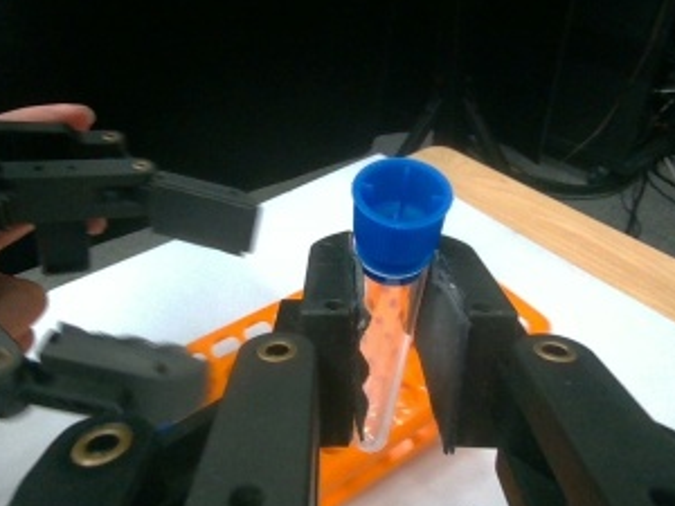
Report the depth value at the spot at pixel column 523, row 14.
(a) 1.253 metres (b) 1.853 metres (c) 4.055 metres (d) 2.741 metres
a

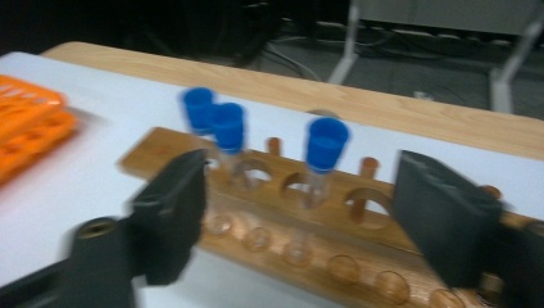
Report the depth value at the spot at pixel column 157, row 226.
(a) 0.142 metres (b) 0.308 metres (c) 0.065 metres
c

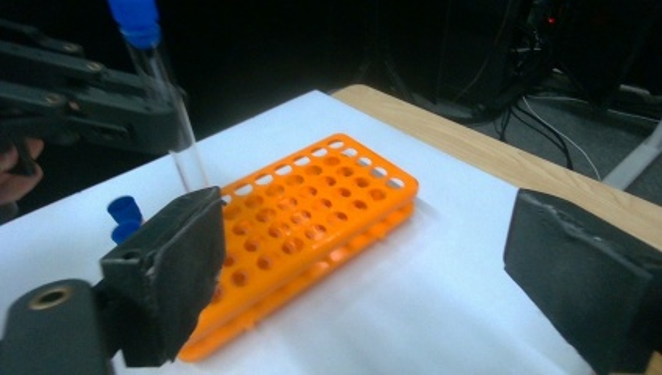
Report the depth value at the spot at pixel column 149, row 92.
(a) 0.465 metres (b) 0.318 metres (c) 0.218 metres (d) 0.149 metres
d

